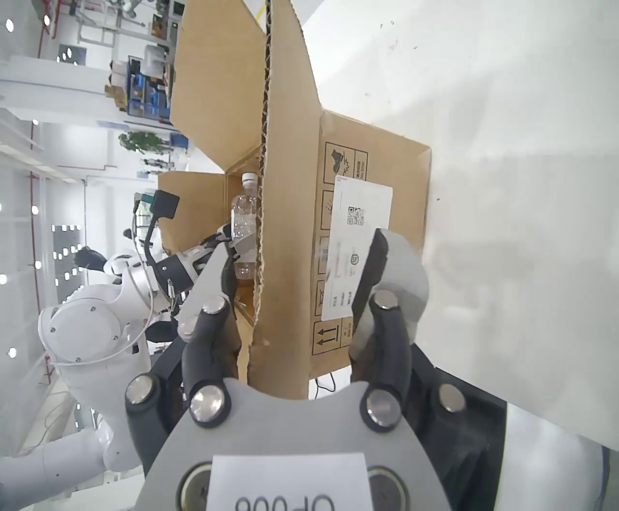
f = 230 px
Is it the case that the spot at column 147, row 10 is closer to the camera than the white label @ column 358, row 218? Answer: no
